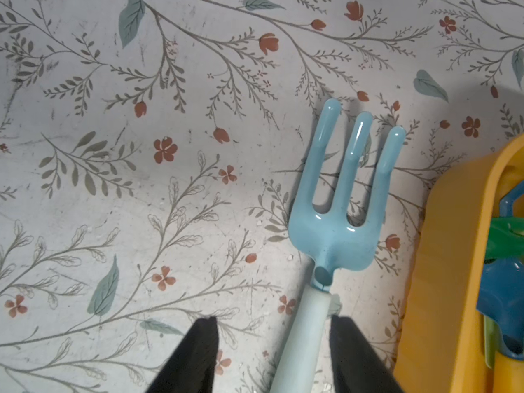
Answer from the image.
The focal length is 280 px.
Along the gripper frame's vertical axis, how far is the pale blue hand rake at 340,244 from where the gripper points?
3.6 cm down
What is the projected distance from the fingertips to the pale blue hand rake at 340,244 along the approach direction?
around 8.5 cm
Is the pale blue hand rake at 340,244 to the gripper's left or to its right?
right
